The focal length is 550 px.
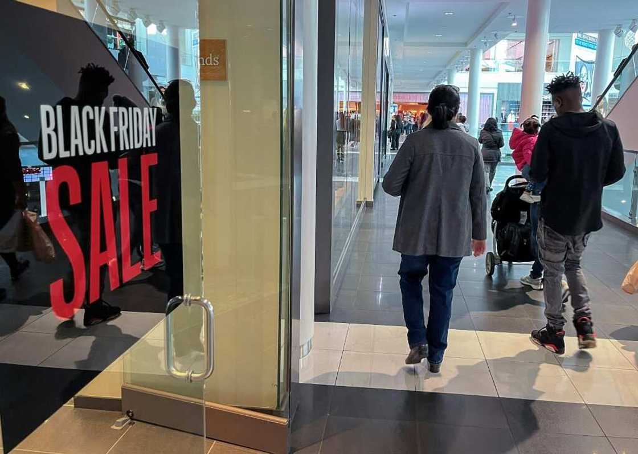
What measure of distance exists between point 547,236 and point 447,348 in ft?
3.23

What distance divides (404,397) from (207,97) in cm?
187

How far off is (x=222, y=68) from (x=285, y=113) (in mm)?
352

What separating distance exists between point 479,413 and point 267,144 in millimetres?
1742

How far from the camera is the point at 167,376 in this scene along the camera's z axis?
4.63 ft

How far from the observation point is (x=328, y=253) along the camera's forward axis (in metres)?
4.20

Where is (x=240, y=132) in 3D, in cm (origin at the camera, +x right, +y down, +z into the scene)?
(-35, -42, 243)

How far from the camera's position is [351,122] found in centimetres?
691

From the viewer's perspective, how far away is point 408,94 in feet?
171

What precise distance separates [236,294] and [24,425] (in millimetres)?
1757

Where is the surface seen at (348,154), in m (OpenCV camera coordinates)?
(0.37, -0.90, 6.78)

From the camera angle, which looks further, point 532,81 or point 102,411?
point 532,81

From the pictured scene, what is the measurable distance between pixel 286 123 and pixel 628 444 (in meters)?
2.17

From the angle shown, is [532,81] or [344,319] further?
[532,81]

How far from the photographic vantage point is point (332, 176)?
4293 millimetres

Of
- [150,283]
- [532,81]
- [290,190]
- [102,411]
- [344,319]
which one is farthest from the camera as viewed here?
[532,81]

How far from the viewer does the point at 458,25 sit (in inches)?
635

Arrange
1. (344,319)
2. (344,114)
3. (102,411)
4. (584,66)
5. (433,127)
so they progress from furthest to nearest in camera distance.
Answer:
(584,66) → (344,114) → (344,319) → (433,127) → (102,411)

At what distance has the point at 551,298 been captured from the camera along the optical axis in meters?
3.61

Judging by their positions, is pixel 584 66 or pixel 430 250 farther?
pixel 584 66

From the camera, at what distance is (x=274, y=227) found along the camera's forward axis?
2453mm

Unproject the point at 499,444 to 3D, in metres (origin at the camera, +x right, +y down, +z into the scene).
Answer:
(0.85, 1.02, 2.58)

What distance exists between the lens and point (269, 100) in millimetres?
2352
